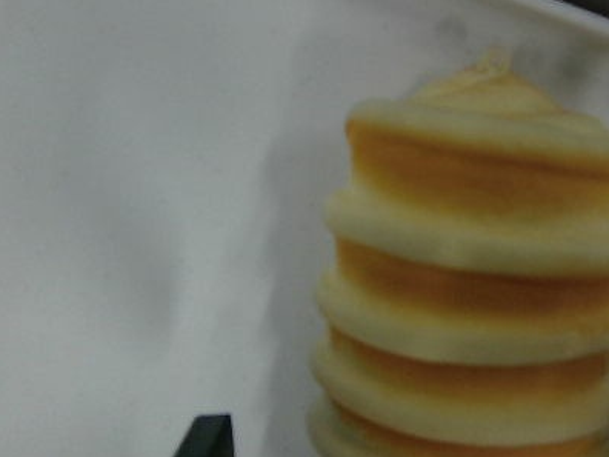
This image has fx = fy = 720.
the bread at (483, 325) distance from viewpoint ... 117 millimetres.
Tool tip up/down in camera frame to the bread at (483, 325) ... Up.
